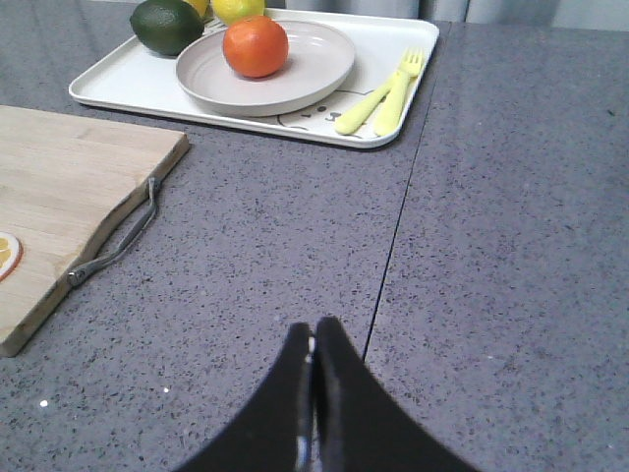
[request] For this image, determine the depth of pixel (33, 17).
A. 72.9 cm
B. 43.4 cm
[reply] A
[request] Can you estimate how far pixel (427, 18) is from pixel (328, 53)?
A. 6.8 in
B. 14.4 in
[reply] A
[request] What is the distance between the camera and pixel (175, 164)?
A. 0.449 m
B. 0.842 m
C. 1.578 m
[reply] A
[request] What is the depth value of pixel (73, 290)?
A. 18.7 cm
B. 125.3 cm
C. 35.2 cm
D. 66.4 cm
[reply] C
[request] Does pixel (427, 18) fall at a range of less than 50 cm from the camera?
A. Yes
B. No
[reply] B
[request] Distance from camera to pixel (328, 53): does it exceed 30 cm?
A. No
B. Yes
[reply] B
